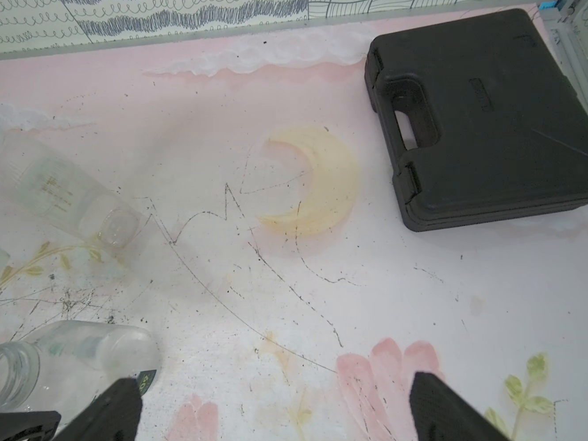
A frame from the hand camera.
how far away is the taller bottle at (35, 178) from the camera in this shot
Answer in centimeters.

The camera is 24.5 centimeters from the taller bottle at (35, 178).

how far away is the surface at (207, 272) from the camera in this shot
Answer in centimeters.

The camera is 35.7 centimeters from the surface at (207, 272).

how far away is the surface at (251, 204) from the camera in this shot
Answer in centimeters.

The camera is 38.6 centimeters from the surface at (251, 204).

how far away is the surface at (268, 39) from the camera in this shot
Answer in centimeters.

The camera is 49.1 centimeters from the surface at (268, 39).

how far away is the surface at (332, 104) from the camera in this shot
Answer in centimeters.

The camera is 43.3 centimeters from the surface at (332, 104).

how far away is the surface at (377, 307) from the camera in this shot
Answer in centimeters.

The camera is 33.1 centimeters from the surface at (377, 307).

